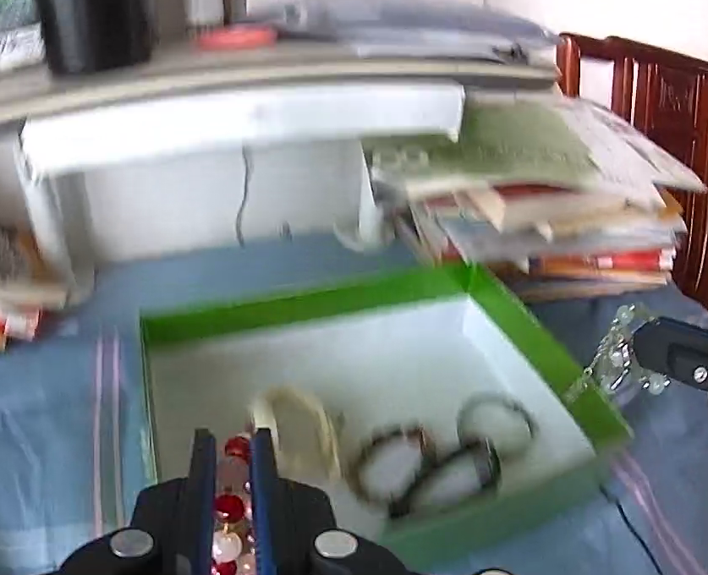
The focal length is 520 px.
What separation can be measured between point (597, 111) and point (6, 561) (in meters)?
0.702

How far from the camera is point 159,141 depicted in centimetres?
24.1

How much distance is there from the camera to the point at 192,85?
24.0cm

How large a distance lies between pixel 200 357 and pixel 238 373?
3.3 centimetres

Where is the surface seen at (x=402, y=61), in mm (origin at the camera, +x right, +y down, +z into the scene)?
(34, -132, 288)

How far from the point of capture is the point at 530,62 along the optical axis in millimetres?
328

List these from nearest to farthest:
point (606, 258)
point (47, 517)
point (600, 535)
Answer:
point (47, 517), point (600, 535), point (606, 258)

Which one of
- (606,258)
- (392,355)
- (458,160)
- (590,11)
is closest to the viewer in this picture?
(458,160)

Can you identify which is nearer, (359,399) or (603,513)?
(603,513)

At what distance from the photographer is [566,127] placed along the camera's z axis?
18.06 inches

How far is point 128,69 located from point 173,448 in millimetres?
242

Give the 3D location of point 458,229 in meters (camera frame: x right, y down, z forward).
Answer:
(0.093, -0.050, 0.447)

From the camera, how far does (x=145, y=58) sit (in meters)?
0.268

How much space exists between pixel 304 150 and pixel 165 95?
0.359 meters

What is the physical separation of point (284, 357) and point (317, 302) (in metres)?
0.052

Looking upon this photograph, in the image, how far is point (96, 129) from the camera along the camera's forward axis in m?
0.224

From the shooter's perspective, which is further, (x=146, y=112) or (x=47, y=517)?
(x=47, y=517)

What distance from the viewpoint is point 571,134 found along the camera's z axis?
448 millimetres

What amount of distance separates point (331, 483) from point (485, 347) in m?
0.186

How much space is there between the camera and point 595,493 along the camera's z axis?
0.316 meters

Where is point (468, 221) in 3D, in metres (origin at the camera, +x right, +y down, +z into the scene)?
(0.103, -0.057, 0.453)

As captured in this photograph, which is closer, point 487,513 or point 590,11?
point 487,513

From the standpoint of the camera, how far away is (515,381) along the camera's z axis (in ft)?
1.314
